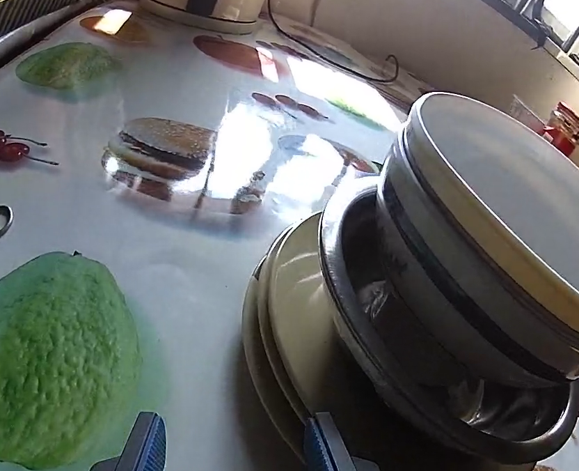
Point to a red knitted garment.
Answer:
No red knitted garment in view, so I can't say.
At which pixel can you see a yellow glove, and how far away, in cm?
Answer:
There isn't a yellow glove in this view.
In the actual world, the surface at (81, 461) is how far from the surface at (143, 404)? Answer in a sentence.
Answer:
My estimate is 3.0 cm.
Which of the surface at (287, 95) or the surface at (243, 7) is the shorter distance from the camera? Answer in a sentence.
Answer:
It looks like the surface at (287, 95) is nearer.
